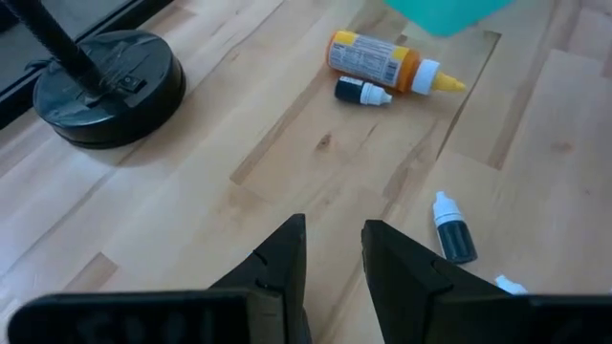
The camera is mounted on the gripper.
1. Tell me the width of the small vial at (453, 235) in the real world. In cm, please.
2 cm
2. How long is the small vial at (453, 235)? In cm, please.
5 cm
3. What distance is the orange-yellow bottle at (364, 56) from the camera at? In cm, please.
26 cm
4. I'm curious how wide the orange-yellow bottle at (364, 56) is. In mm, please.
34 mm
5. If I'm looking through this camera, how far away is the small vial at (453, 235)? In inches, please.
8 in
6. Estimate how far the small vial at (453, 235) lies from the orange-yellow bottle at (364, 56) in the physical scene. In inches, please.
6 in
